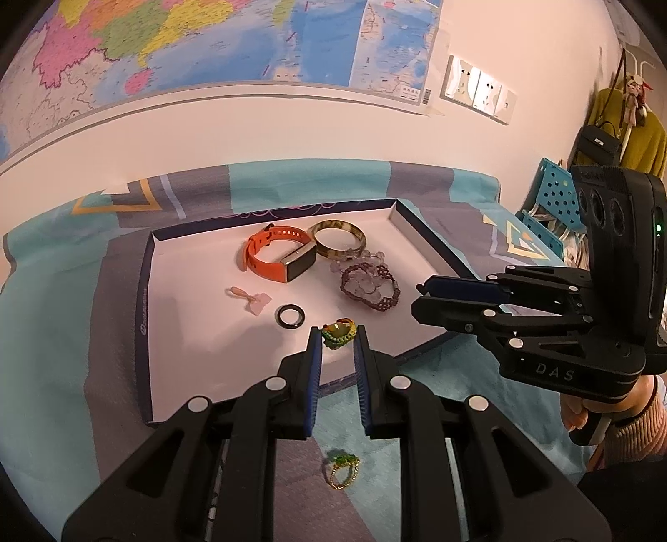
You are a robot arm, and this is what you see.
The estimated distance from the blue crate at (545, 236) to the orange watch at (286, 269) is 893 mm.
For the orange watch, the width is 67 mm.
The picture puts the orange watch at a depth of 216 mm.
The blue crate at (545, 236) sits 660 mm from the camera.
